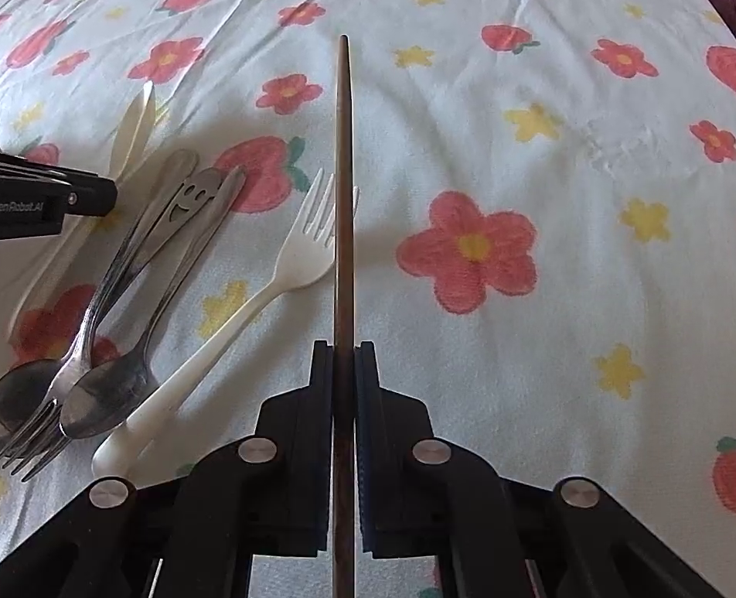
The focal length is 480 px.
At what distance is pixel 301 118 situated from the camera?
231 mm

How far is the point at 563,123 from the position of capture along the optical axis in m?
0.22

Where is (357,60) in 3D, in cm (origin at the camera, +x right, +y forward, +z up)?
(-0.5, 25.3, 13.8)

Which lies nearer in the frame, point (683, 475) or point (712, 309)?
point (683, 475)

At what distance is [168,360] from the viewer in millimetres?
173

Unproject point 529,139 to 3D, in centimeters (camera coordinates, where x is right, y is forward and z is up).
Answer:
(8.0, 21.3, 7.5)

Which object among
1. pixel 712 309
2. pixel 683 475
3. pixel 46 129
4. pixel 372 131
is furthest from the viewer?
pixel 46 129

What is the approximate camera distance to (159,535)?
69 millimetres

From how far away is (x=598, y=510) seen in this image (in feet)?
0.22

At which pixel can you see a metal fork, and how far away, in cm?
(76, 360), 16.9 cm

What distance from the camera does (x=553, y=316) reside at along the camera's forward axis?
0.17 meters

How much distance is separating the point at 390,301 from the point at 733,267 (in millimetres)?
160

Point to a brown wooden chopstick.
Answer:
(341, 182)

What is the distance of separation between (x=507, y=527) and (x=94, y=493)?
67mm

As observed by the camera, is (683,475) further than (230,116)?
No

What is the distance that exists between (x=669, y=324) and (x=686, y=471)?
59 mm

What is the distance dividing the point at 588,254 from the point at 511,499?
0.437 feet

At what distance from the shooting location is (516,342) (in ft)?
0.55

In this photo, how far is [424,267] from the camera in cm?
18.5
